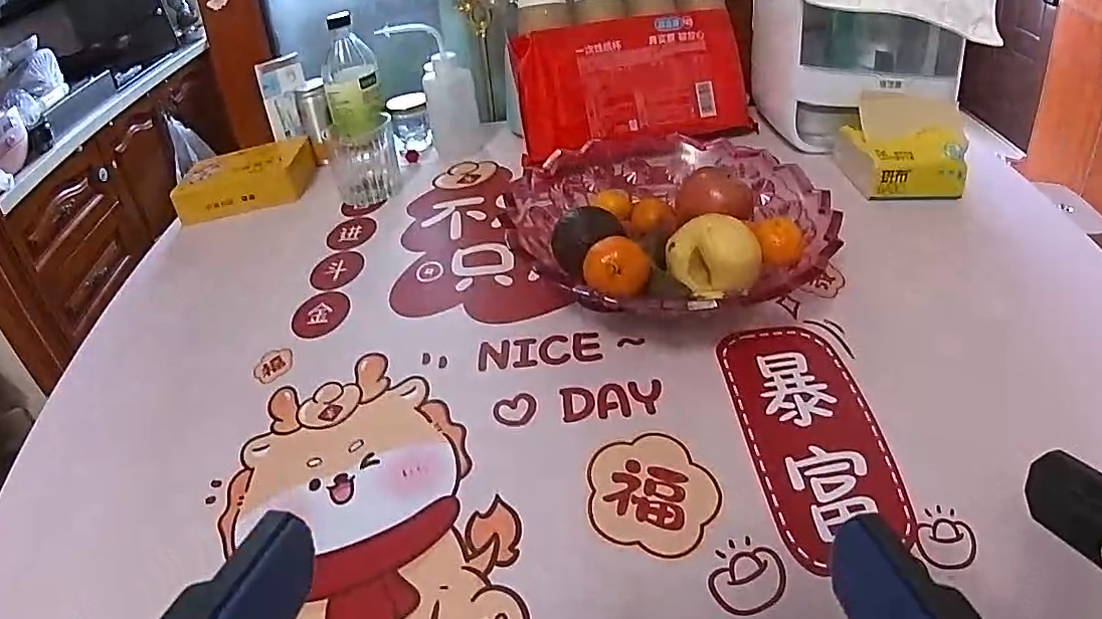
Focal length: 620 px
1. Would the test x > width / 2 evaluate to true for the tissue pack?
Yes
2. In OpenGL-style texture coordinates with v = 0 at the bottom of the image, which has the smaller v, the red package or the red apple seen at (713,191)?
The red apple
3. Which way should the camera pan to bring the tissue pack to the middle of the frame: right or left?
Right
